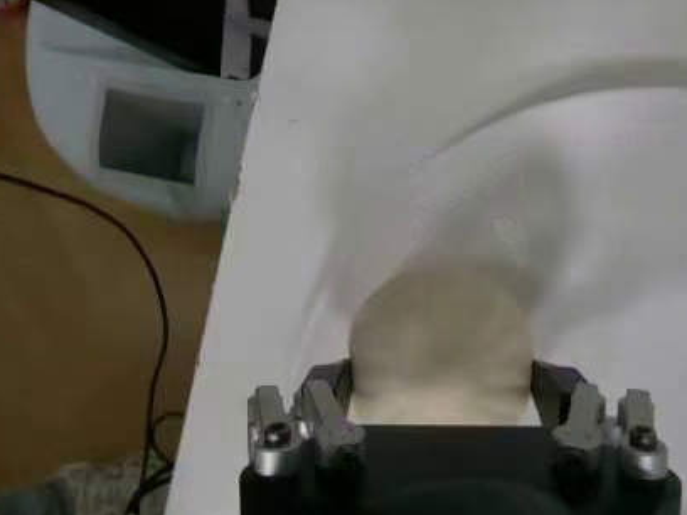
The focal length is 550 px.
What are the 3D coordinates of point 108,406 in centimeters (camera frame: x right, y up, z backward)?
(-45.0, -28.9, -114.5)

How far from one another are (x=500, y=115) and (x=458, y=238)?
66 mm

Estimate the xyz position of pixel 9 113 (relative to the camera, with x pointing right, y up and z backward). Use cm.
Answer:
(-68.5, 30.0, -122.7)

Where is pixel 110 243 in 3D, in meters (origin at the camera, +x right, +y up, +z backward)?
(-0.453, 0.030, -1.153)

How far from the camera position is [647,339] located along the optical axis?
0.777ft

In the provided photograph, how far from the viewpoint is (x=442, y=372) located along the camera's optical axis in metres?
0.220

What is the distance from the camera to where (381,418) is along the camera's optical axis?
0.740 feet

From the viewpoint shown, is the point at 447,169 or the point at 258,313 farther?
the point at 258,313

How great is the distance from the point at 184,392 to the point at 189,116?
533 mm

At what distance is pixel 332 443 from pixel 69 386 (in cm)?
116.1

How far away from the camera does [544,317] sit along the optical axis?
0.248 metres

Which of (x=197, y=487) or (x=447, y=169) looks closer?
(x=447, y=169)

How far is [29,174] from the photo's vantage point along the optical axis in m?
1.209

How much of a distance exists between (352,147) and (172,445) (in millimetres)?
983

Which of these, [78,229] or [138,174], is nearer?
[138,174]

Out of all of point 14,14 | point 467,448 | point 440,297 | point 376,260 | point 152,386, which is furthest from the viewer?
point 14,14

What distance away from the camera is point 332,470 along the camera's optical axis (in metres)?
0.151

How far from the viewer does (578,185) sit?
23.8cm

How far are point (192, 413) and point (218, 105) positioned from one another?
0.646 metres

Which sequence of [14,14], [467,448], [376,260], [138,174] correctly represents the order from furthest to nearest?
[14,14]
[138,174]
[376,260]
[467,448]

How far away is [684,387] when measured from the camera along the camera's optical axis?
23.3 centimetres

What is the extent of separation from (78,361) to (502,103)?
3.662 ft

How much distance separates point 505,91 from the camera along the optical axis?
260 mm
